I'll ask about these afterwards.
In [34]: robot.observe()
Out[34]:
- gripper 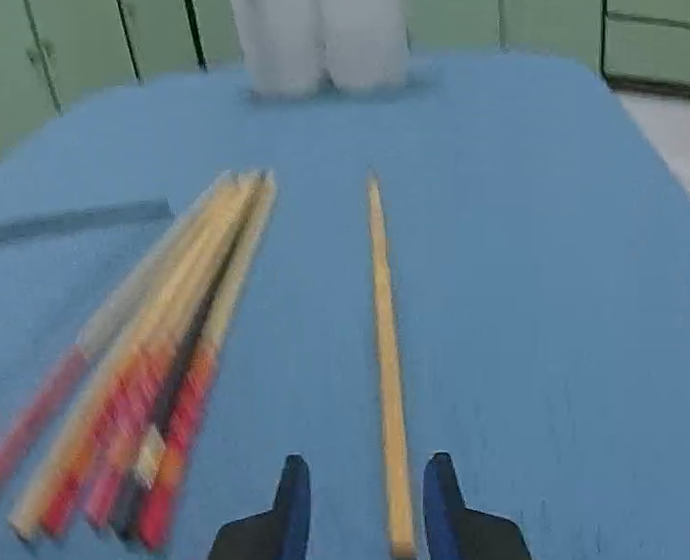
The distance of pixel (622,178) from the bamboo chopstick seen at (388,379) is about 20.8 centimeters.
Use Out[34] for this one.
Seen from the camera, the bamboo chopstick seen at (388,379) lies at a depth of 20.2 centimeters.
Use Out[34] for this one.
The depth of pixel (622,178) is 31.2 centimeters.
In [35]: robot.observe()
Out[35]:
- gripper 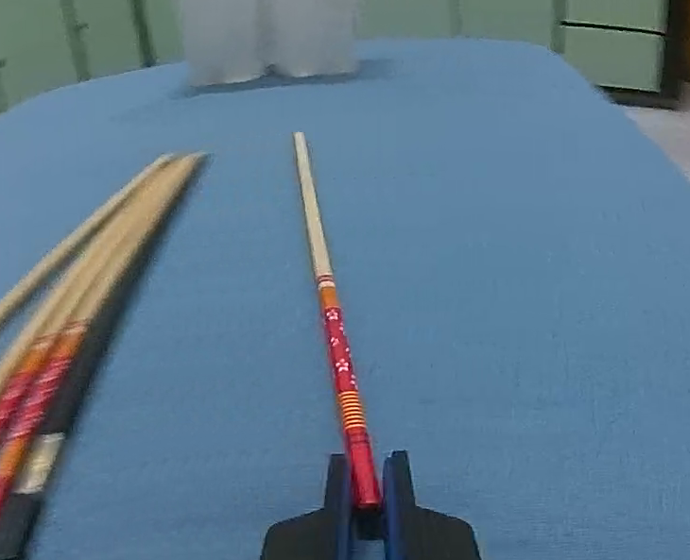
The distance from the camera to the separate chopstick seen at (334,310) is 18.0 centimeters.
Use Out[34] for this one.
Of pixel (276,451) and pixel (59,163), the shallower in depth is pixel (276,451).
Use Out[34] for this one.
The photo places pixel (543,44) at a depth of 191.8 centimeters.
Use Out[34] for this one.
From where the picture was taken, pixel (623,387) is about 18.7 centimeters away.
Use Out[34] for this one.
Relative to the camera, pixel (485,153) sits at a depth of 35.4 centimeters.
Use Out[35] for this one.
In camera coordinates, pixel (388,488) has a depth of 10.8 centimeters.
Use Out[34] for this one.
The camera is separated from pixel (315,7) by 45.3 centimeters.
